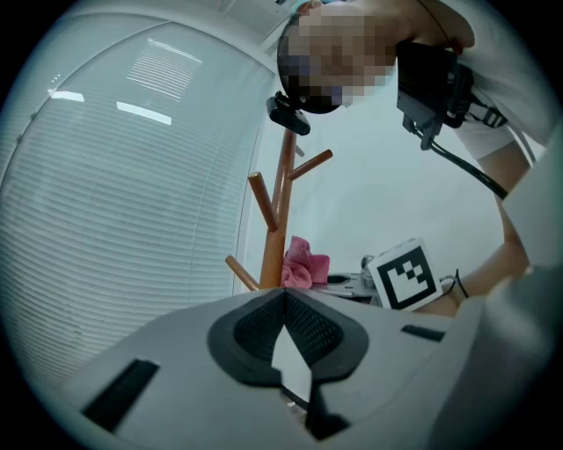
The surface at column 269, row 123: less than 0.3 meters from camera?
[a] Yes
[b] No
b
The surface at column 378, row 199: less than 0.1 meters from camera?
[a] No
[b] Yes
a
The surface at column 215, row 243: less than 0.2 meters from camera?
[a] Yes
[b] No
b
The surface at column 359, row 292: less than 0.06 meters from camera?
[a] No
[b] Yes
a
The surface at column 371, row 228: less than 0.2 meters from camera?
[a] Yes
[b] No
b
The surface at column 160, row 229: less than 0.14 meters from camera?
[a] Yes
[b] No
b
